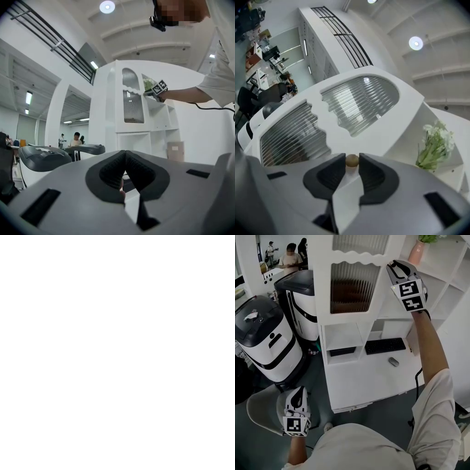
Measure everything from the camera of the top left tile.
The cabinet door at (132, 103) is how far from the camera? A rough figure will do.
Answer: 497 millimeters or so.
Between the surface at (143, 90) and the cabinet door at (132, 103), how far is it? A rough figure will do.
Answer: Roughly 206 millimeters in a straight line.
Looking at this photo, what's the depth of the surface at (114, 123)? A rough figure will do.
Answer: Around 419 millimeters.
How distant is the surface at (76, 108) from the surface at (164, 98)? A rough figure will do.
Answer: Just about 3662 millimeters.
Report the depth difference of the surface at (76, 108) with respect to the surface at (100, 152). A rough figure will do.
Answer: Roughly 2160 millimeters farther from the camera.
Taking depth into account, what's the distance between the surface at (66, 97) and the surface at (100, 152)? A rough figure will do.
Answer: About 2339 millimeters, straight-line.
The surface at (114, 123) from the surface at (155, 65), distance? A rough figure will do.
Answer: Approximately 2005 millimeters.
